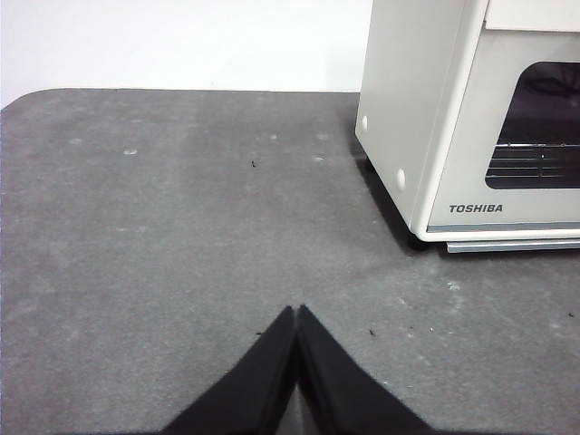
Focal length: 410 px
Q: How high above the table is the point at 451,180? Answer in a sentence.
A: It's 79 mm up.
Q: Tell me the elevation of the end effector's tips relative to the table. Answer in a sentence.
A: I'd estimate 118 mm.
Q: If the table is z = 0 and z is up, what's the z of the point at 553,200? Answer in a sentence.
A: It's 60 mm up.
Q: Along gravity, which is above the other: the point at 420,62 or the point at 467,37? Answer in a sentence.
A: It's the point at 467,37.
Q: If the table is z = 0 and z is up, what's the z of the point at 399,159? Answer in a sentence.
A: Its height is 68 mm.
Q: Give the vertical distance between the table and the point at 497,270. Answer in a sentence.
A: It's 0 mm up.
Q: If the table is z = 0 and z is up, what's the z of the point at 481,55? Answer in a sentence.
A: It's 162 mm up.
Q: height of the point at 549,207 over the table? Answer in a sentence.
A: It's 55 mm up.
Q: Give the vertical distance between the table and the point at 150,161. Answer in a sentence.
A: It's 0 mm up.
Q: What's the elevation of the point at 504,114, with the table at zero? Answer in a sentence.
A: It's 127 mm up.
